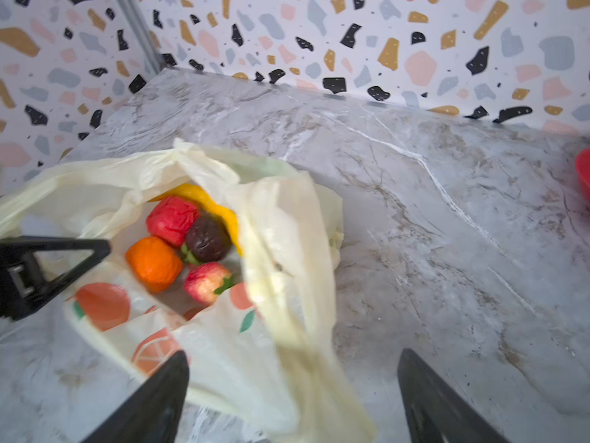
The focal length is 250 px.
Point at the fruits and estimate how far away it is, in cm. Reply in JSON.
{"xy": [172, 219], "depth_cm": 34.1}
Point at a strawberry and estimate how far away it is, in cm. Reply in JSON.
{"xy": [207, 282], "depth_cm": 30.7}
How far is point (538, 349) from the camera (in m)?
0.276
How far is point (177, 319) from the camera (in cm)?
25.1
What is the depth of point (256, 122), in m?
0.525
